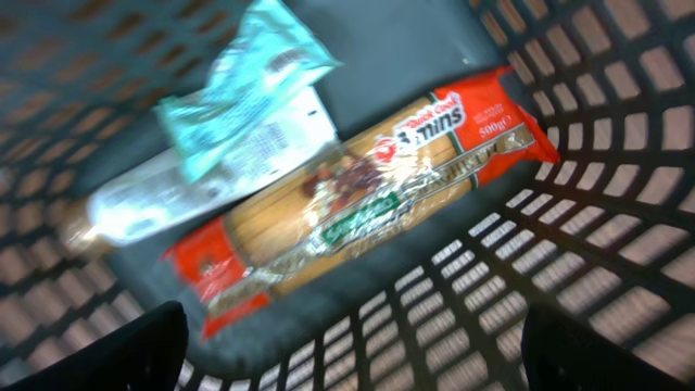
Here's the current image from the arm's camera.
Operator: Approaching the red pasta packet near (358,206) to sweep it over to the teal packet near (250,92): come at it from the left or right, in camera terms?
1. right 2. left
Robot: 1
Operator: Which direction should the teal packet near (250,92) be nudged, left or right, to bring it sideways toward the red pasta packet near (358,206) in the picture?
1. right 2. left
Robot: 1
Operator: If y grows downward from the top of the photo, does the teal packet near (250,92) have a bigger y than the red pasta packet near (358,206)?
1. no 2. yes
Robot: 1
